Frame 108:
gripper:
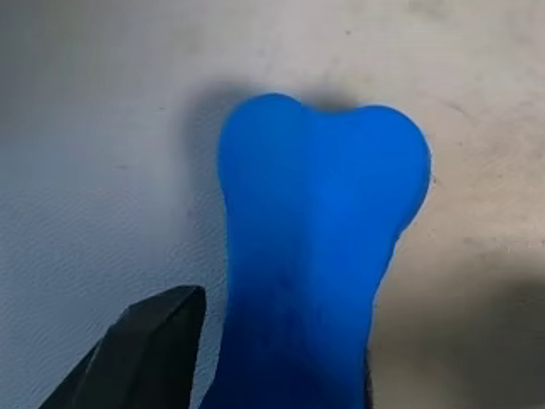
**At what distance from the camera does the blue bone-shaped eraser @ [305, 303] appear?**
11.3 cm

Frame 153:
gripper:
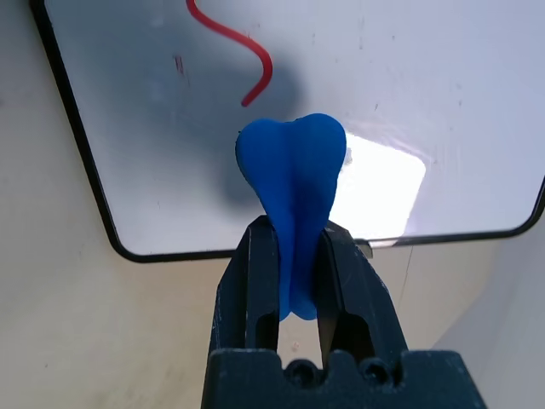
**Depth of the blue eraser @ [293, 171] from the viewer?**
10.4 cm

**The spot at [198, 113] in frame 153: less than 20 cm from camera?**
yes

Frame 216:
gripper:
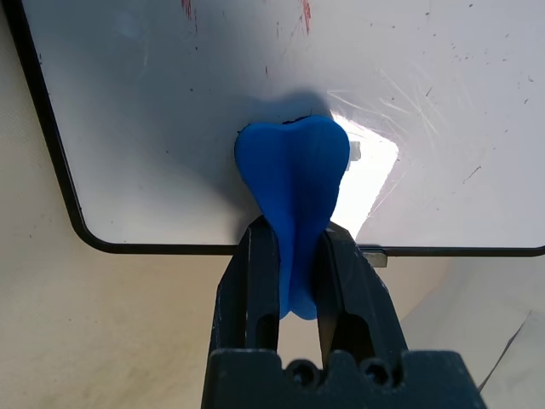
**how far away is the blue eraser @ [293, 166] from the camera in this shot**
10.2 cm

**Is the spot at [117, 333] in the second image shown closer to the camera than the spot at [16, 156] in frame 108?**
no

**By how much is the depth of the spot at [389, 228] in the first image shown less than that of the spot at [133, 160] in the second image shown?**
3.4 cm

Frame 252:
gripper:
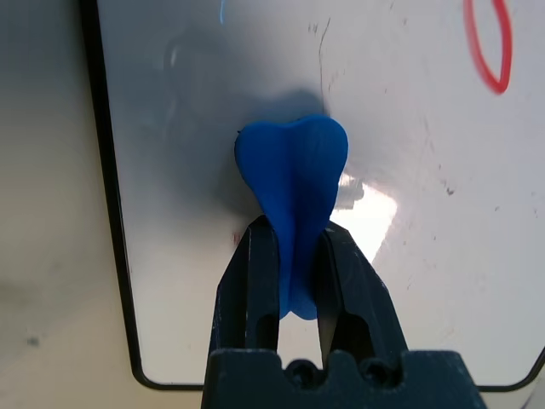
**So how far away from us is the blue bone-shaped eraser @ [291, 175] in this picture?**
10.3 cm

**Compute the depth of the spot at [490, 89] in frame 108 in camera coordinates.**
12.3 cm

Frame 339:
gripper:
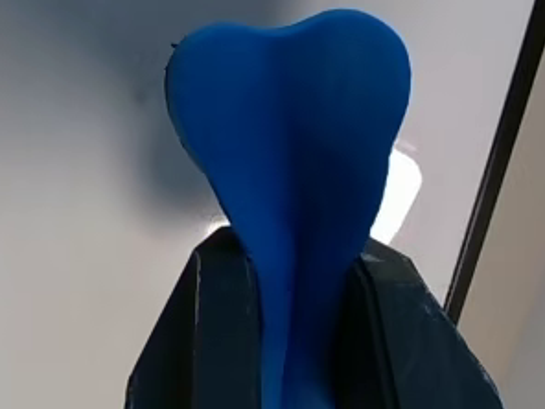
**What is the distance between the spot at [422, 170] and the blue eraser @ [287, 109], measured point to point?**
8.0 cm

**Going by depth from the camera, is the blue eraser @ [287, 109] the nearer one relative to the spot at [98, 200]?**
yes

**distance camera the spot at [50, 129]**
14.9 cm

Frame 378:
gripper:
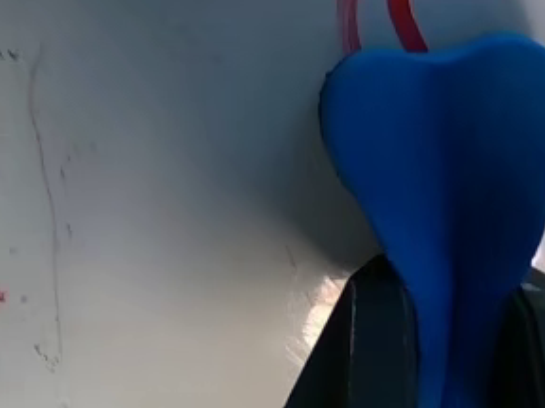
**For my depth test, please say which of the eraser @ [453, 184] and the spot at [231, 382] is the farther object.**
the spot at [231, 382]

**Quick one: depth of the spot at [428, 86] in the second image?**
13.7 cm

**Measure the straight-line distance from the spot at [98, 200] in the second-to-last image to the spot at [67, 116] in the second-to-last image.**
2.0 cm

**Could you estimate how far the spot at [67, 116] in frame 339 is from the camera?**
14.9 cm

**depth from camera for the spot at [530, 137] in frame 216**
12.3 cm

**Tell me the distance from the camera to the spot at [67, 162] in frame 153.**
14.1 cm

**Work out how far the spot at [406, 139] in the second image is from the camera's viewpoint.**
14.6 cm

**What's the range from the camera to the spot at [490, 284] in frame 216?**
17.1 cm

